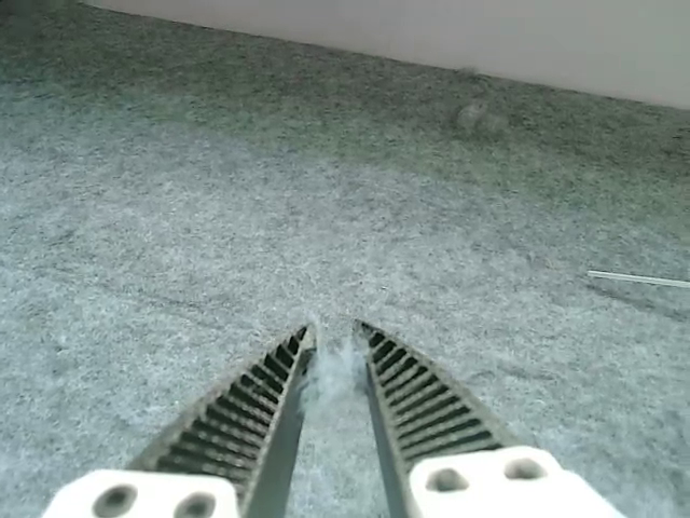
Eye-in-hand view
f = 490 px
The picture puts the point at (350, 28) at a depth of 42.5 cm.
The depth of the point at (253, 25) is 44.7 cm.
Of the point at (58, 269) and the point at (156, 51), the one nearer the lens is the point at (58, 269).
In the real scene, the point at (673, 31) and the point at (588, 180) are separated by 14.7 cm, point to point.
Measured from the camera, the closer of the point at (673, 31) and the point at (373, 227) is the point at (373, 227).
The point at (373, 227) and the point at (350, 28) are 23.1 cm apart.
